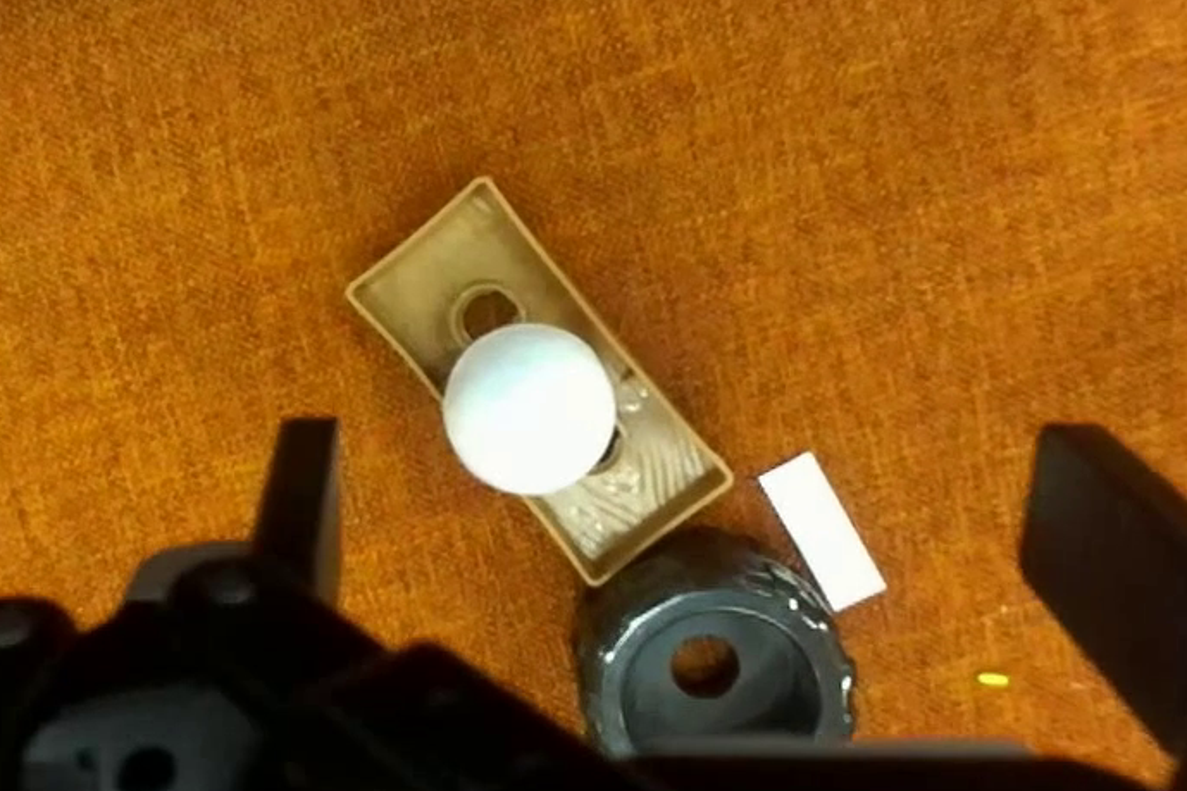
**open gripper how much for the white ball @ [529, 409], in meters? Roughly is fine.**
0.04 m

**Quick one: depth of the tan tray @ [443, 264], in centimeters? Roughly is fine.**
29 cm

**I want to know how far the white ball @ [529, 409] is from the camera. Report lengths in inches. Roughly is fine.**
10 in

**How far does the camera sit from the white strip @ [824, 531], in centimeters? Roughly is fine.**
30 cm

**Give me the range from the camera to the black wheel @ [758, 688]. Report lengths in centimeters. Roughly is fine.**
29 cm

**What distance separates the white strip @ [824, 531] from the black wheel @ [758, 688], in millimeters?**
40 mm

